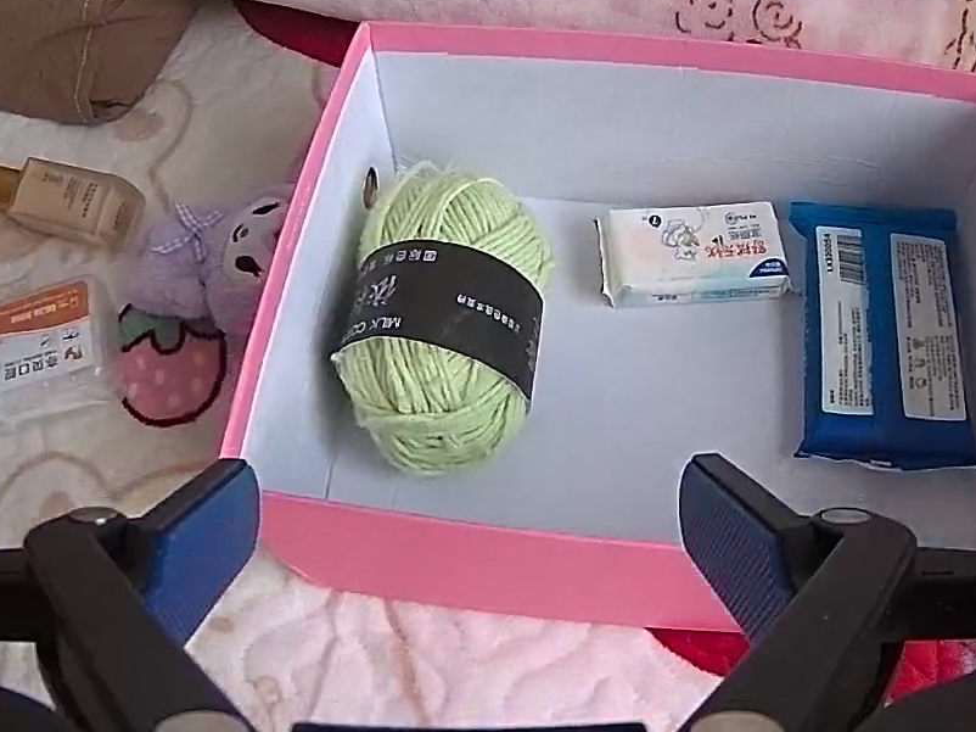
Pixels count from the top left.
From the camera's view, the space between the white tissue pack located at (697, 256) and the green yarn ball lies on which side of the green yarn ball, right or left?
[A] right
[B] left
[A]
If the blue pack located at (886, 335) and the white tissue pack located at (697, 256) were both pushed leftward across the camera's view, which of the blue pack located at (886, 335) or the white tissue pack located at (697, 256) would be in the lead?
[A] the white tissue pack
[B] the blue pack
[A]
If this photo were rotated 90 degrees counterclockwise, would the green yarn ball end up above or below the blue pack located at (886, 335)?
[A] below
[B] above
[A]
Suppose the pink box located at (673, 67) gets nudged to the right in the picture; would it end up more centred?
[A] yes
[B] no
[B]
